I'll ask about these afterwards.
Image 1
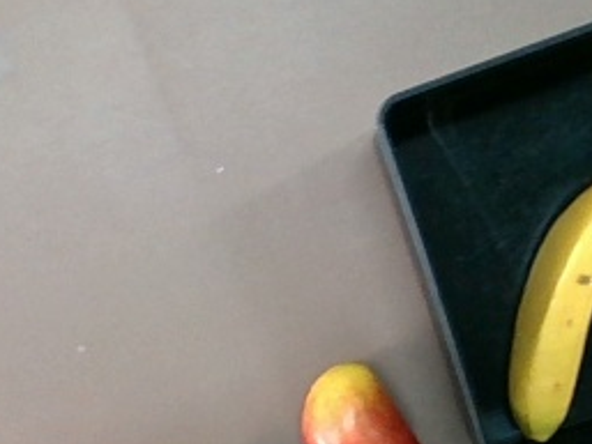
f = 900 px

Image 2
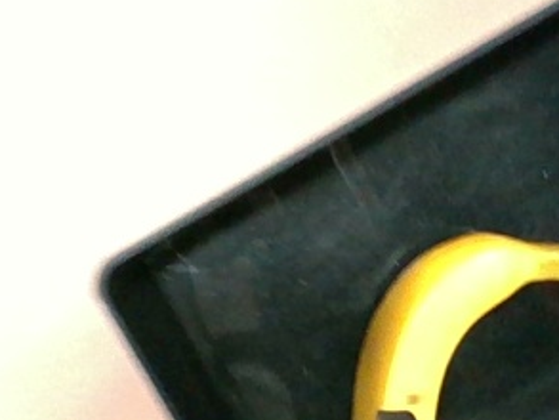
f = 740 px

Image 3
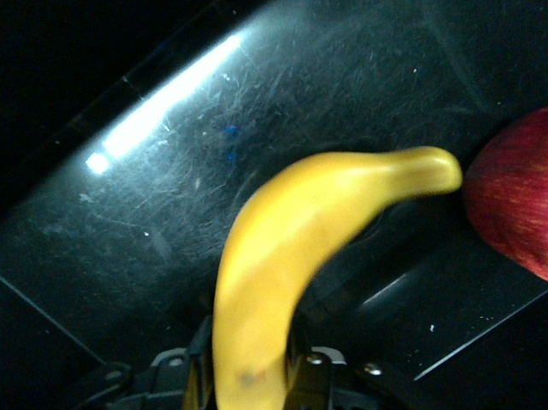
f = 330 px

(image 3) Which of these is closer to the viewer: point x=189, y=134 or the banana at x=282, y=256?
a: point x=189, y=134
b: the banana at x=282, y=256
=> b
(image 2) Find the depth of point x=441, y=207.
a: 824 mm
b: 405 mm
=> b
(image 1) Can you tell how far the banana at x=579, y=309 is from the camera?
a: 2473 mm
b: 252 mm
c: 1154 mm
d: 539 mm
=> d
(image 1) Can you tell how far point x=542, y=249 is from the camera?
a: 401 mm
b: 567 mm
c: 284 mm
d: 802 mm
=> b
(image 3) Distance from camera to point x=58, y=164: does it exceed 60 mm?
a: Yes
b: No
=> a
